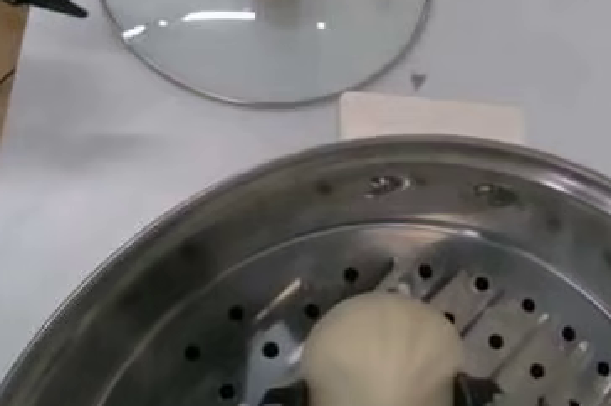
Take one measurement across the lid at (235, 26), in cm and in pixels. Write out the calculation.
True span ≈ 24.3 cm
Opposite edges: (118, 26), (420, 26)
Span in the image = 420 - 118 = 302 px
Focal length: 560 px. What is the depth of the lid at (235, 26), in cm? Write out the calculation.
Distance = focal length · true span / span in the image = 560 · 24.3 / 302 = 45.1 cm
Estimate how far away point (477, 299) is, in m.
0.249
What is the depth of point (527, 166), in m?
0.210
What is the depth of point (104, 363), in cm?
20.1
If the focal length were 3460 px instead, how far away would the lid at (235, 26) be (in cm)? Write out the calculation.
Distance = focal length · true span / span in the image = 3460 · 24.3 / 302 = 278.4 cm
